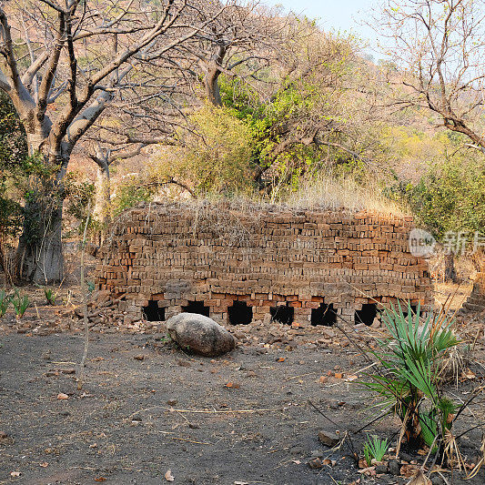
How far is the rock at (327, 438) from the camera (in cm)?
432.8
